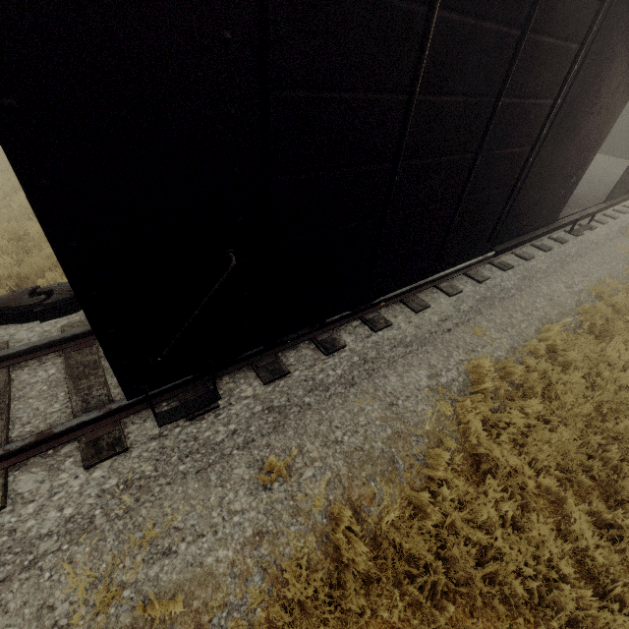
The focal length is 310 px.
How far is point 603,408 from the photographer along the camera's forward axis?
4645mm

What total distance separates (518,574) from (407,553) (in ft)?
4.80

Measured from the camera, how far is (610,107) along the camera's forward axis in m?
4.84

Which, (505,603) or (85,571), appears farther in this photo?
(505,603)

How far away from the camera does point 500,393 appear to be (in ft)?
16.2

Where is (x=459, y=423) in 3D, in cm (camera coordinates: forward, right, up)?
(449, 207, -155)

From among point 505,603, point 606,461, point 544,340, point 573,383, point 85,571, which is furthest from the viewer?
point 544,340

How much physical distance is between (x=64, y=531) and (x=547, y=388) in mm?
6556

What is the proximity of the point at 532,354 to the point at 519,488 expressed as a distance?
275 cm

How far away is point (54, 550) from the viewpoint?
9.33ft

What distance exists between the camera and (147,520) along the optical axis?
122 inches

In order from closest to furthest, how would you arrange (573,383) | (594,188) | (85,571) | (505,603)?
(85,571) → (505,603) → (573,383) → (594,188)

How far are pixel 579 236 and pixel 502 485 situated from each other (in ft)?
29.1

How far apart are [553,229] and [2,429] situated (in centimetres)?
913

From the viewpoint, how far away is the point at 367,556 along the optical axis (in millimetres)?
3176

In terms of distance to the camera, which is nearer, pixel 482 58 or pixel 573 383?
pixel 482 58

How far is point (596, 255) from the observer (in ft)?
28.9

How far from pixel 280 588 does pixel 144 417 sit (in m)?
2.32

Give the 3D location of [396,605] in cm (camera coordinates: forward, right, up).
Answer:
(317, 83, -293)

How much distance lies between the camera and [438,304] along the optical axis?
6.07 m

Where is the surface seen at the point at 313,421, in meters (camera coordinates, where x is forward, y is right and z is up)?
(4.08, -0.02, -1.38)

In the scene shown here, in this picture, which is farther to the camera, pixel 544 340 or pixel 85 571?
pixel 544 340

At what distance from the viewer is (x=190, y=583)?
2.80 meters
